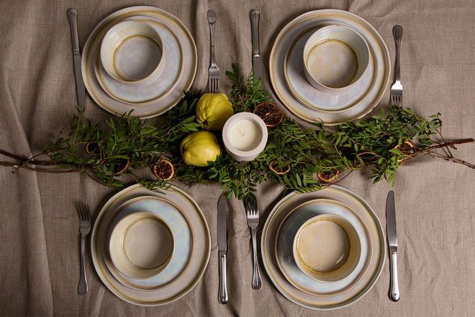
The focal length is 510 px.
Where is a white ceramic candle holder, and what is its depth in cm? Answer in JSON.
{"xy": [245, 136], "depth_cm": 99.8}
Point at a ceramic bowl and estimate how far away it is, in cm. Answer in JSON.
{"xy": [327, 248], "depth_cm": 108.0}
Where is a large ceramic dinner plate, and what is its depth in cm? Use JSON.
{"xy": [323, 293], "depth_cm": 108.3}
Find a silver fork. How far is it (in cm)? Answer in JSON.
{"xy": [252, 227], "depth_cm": 109.9}
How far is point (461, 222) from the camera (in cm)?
111.9
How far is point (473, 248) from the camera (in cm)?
111.8
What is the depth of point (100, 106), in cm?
111.1
